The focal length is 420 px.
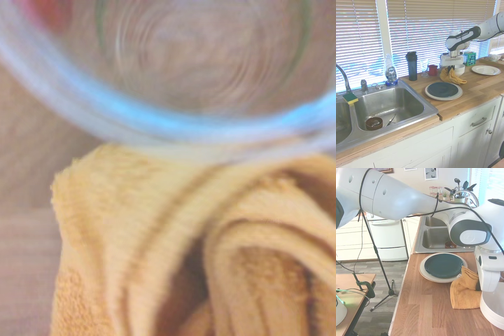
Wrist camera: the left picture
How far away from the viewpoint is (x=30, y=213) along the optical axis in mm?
175

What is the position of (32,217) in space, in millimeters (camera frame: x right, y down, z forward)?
(-57, 21, 175)

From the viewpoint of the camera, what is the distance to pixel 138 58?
0.175 meters

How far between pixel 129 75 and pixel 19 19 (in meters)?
0.051

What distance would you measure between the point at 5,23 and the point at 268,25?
0.109m

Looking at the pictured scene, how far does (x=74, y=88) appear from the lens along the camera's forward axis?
175mm

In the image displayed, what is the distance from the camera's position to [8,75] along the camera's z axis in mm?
175

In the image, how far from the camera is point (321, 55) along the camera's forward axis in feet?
0.577

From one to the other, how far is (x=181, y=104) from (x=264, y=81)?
36 millimetres

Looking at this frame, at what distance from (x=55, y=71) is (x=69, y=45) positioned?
0.039 feet

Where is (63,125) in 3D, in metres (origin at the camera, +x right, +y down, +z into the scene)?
(-0.044, -0.018, 0.175)

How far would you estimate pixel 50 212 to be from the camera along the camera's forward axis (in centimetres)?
17.5

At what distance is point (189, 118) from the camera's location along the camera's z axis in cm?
17.5

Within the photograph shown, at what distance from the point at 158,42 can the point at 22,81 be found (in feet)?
0.193

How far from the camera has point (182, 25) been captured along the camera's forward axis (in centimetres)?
17.4

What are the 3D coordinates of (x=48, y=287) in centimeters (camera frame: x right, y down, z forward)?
(-5.0, 5.0, 17.5)

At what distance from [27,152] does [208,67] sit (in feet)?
0.274

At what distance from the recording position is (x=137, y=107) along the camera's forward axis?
0.573ft
